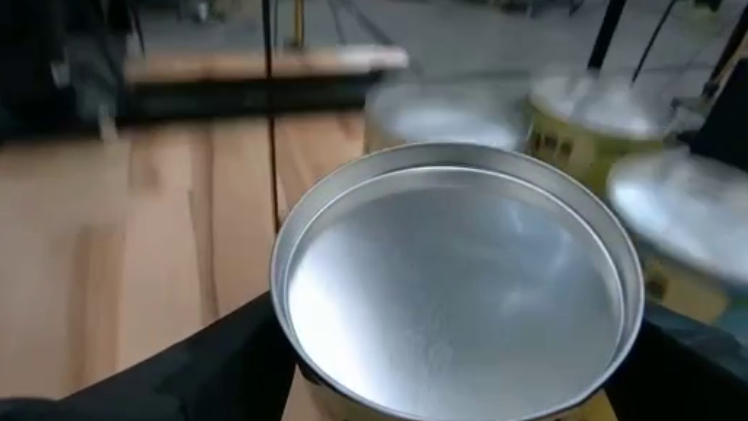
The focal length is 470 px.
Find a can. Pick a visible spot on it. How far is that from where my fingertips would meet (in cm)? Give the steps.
Where the fingertips would meet: pixel (447, 298), depth ≈ 10.9 cm
Can: pixel (459, 296), depth ≈ 9.2 cm
Ahead = object depth − fingertip depth = 9.2 − 10.9 = -1.7 cm
Right of the fingertips ≈ 0.1 cm
Down from the fingertips ≈ -0.3 cm
Distance = √(ahead² + right² + down²) = √((-1.7)² + 0.1² + (-0.3)²) = 1.7 cm
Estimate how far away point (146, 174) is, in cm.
37.6
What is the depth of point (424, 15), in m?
3.645
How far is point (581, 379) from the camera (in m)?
0.079
